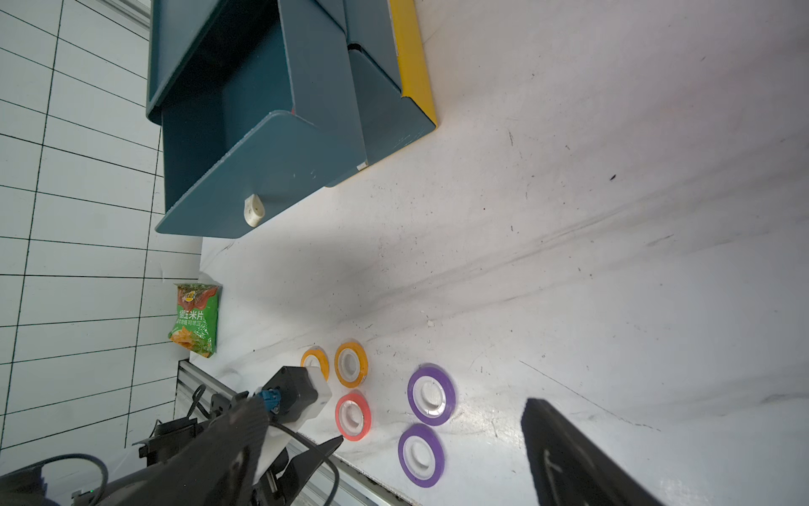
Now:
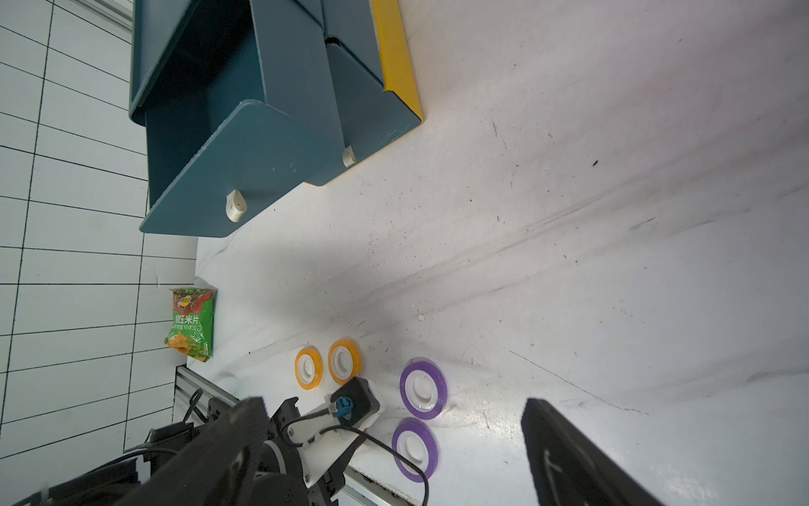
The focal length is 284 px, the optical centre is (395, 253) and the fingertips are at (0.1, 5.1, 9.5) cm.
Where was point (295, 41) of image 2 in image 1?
[321, 49]
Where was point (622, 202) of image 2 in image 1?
[639, 217]
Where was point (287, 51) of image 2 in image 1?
[314, 59]
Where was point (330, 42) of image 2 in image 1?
[352, 48]
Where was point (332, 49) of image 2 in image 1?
[354, 55]
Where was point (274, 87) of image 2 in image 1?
[303, 96]
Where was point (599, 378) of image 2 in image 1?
[610, 392]
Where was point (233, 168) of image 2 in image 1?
[255, 174]
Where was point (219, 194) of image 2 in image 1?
[238, 198]
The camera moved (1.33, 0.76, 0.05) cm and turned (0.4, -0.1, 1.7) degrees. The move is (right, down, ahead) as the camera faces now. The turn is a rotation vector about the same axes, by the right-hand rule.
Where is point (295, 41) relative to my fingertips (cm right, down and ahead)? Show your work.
Same point in image 1: (321, 49)
Lens distortion: small
With the camera's turn undone = (321, 49) rotated by (-0.4, 0.1, -1.7) degrees = (316, 54)
Parallax in x = 316 - 295 = 21 px
Pixels from centre = 316 - 395 = -79 px
Depth = (focal length * move right - pixels from centre * move ahead) / parallax = (284 * 1.33 - (-79) * 0.05) / 21 = (377.72 - (-3.95)) / 21 = 381.67 / 21 = 18.2 cm
Right of the camera ≈ -6.4 cm
Down from the camera ≈ -12.7 cm
Offset = (right, down, depth) - fingertips = (-6.4, -12.7, 18.2) - (0.1, 5.1, 9.5) = (-6.5, -17.8, 8.7) cm
Between the fingers? no
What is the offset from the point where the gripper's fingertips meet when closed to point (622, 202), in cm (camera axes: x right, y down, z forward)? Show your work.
Same point in image 1: (639, 217)
Lens distortion: small
With the camera's turn undone = (639, 217) rotated by (-0.4, 0.1, -1.7) degrees = (638, 212)
Parallax in x = 638 - 622 = 16 px
Pixels from centre = 638 - 395 = 243 px
Depth = (focal length * move right - pixels from centre * move ahead) / parallax = (284 * 1.33 - 243 * 0.05) / 16 = (377.72 - 12.15) / 16 = 365.57 / 16 = 22.8 cm
Right of the camera ≈ 18.3 cm
Down from the camera ≈ -3.9 cm
Offset = (right, down, depth) - fingertips = (18.3, -3.9, 22.8) - (0.1, 5.1, 9.5) = (18.2, -9.0, 13.3) cm
Between the fingers? no
